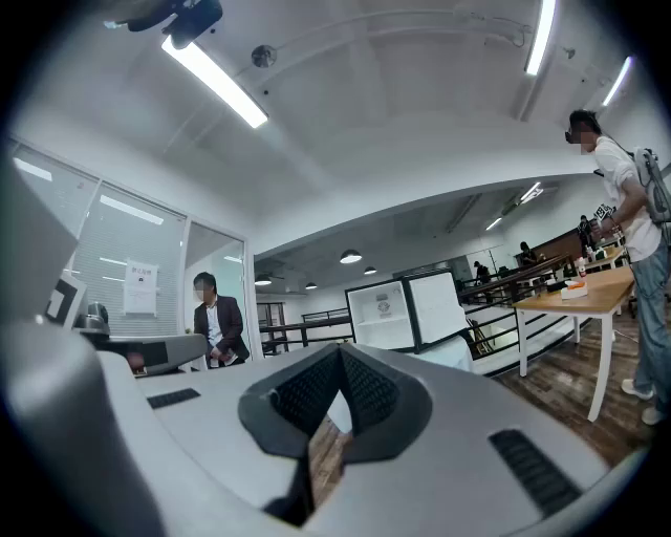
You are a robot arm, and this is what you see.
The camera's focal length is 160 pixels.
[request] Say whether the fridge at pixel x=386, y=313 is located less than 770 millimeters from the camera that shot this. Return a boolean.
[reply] False
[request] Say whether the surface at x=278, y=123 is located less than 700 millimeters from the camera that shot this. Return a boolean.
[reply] False
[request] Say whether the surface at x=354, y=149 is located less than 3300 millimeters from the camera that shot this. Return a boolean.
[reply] True
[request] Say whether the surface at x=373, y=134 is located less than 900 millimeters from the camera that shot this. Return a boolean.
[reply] False
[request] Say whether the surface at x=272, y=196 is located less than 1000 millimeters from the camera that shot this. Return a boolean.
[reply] False
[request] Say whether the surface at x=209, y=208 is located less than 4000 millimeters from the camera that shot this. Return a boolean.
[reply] True
